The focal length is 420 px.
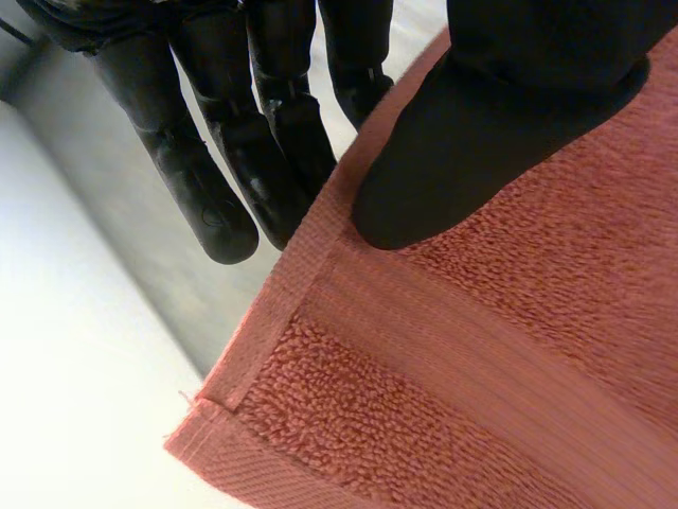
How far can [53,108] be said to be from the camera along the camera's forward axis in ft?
3.338

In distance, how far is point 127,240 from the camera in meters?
0.944

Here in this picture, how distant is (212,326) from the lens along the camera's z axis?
89.7 cm

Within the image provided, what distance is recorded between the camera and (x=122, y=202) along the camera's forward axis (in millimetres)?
961

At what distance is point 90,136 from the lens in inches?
38.98

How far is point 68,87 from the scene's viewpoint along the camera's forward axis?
1021 mm

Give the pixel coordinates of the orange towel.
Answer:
[477,372]

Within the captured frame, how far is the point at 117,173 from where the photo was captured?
97.3 centimetres

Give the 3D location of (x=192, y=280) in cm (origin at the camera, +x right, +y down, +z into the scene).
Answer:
(-32.3, 4.9, 90.8)

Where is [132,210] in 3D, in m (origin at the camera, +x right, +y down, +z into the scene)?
(-0.477, -0.110, 0.954)

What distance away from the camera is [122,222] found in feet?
3.128
